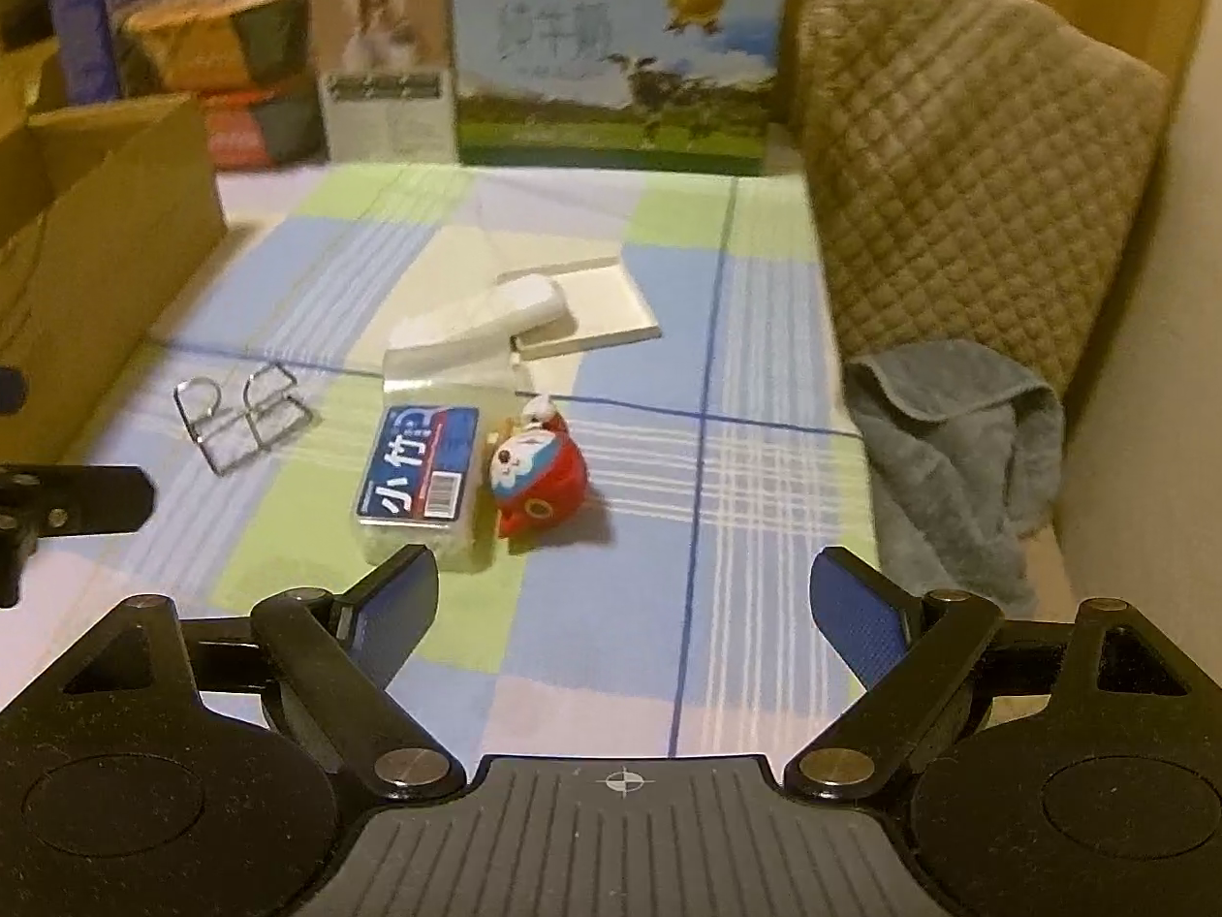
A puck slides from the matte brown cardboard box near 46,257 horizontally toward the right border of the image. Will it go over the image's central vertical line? yes
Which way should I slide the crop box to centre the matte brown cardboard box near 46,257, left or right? left
